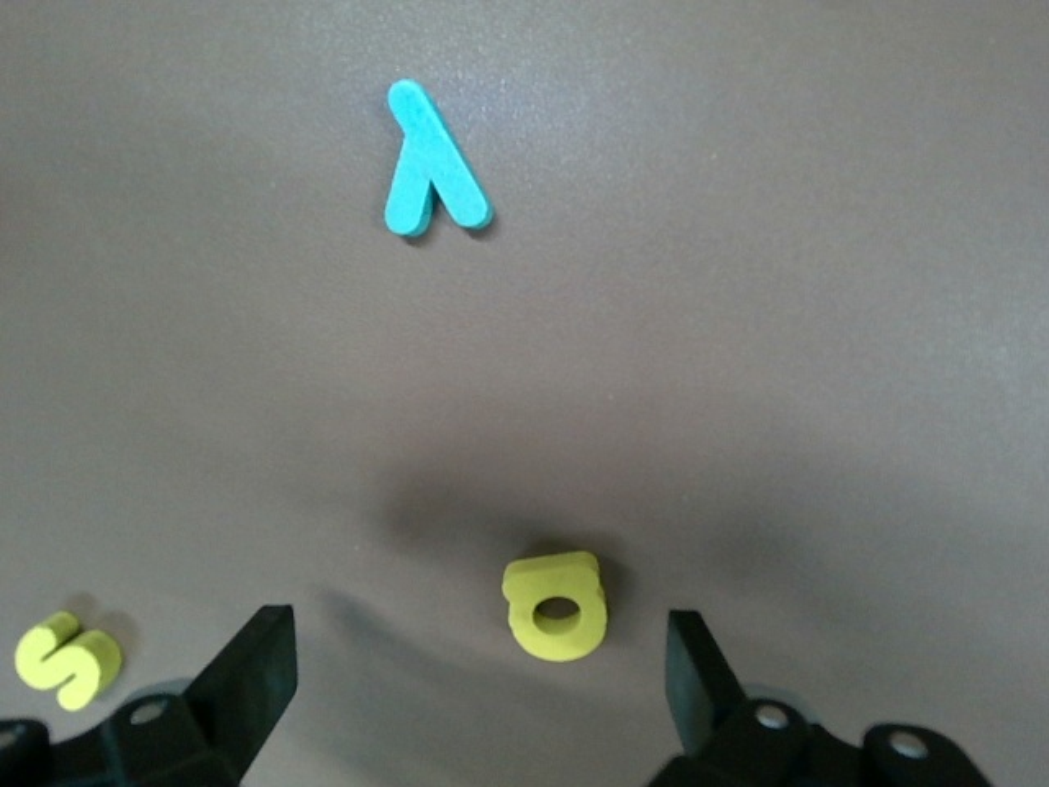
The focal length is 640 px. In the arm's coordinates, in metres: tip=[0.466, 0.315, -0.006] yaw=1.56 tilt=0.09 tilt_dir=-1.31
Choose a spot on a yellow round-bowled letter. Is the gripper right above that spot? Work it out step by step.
Yellow round-bowled letter: pixel (558, 609)
Going straight down, the gripper lands at: (487, 623)
Offset right in the image: about 0.019 m
Offset up in the image: about 0.005 m
Image right, in the arm's axes = (cos(yaw), sin(yaw)) = (cos(1.56), sin(1.56)) = (0.011, 1.000)
Image up, in the arm's axes = (-sin(yaw), cos(yaw)) = (-1.000, 0.011)
Move = offset right * image right + offset up * image up = 0.019 * (0.011, 1.000) + 0.005 * (-1.000, 0.011) = (-0.005, 0.019) m
New position = tip + move = (0.466, 0.315) + (-0.005, 0.019) = (0.461, 0.334) m
Distance to move = sqrt((-0.005)^2 + 0.019^2) = 0.01965 m
Lined up (within 0.02 m)? 0.01965 < 0.02, so yes
